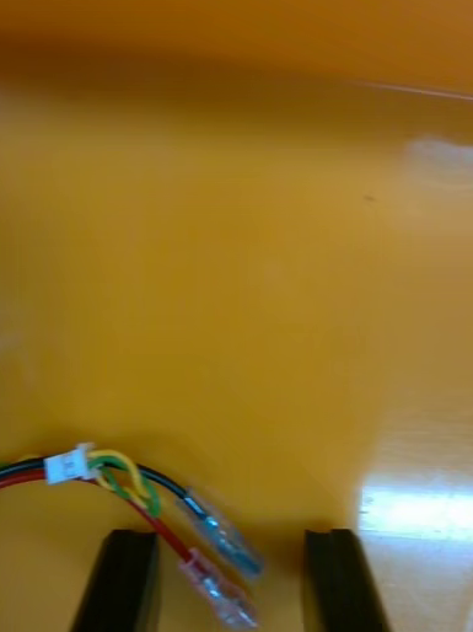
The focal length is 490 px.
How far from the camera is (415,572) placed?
0.11m

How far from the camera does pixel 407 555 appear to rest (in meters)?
0.11

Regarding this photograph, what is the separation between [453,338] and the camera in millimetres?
94

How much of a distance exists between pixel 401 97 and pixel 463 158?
1.6 centimetres

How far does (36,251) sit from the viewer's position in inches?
3.37

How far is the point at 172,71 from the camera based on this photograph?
0.08 metres

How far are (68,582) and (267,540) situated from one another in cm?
4.4

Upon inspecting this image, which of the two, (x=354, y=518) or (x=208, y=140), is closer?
(x=208, y=140)

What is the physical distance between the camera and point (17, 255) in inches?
3.37

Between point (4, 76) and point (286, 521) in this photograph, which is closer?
point (4, 76)

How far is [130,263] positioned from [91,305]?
11mm

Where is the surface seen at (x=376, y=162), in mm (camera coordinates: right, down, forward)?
(25, -27, 85)

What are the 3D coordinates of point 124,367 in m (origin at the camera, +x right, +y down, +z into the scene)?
(-0.021, 0.010, 0.092)

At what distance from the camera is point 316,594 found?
0.280 ft

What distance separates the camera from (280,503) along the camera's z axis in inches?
4.05

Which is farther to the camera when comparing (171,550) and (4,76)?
(171,550)

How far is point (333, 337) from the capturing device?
0.09 m

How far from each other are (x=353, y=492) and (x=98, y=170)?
0.08m

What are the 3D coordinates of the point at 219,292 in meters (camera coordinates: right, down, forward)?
(-0.003, -0.004, 0.089)

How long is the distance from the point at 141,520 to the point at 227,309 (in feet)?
0.16

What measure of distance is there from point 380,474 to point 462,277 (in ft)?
0.14
